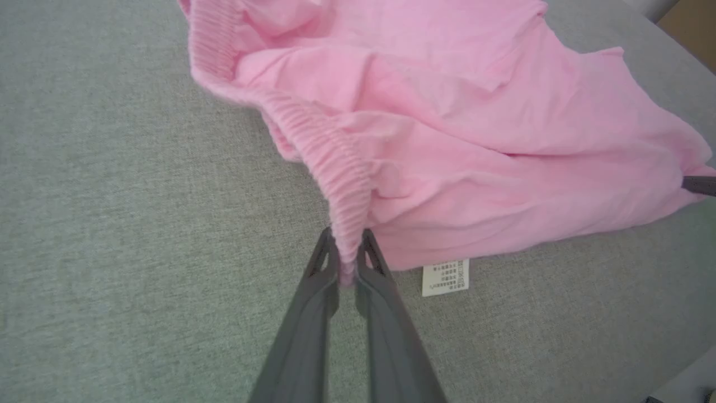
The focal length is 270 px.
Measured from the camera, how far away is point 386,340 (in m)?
0.06

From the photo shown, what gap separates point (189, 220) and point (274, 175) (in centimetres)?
4.5

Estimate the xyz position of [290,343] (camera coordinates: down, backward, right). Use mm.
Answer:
(29, -61, -15)

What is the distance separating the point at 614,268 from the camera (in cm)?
16.7

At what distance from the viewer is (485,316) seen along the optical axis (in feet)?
0.46

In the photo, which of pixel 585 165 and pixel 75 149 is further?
pixel 585 165

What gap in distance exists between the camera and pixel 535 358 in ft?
0.46

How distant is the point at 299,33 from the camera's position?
16.8 centimetres

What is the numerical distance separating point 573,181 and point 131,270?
0.780 ft

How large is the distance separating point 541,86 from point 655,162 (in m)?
0.09

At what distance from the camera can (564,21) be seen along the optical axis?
288 mm

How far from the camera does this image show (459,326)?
0.446 feet

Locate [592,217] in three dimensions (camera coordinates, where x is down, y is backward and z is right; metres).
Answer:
(0.002, -0.154, 0.136)

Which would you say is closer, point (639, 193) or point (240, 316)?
point (240, 316)

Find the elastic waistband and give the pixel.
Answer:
(335, 163)

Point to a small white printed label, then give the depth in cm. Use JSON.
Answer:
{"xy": [445, 277], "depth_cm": 14.2}

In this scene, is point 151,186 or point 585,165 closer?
point 151,186

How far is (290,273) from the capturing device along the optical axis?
0.13 metres

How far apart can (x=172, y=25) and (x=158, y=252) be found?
0.536ft
